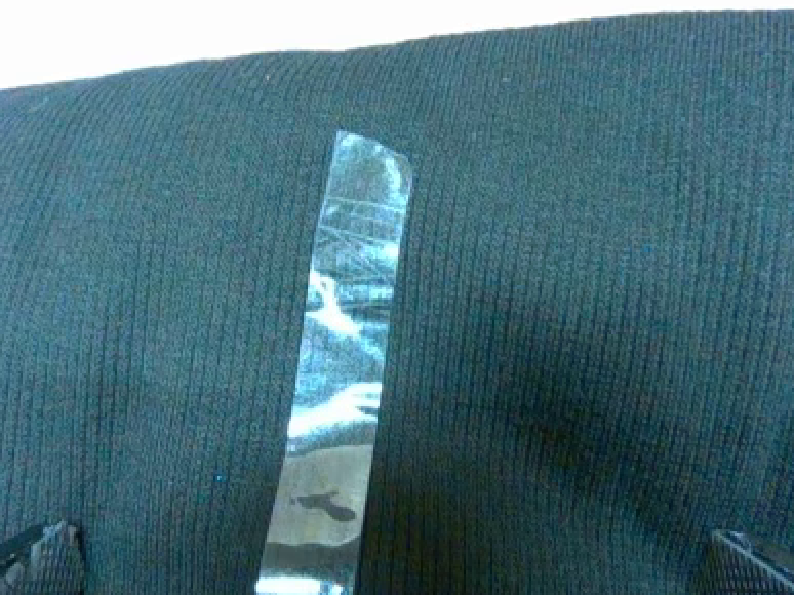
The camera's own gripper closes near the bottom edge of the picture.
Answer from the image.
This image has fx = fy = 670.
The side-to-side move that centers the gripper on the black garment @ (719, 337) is 51mm right.
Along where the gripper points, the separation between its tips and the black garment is 21mm.
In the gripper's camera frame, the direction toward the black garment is up.
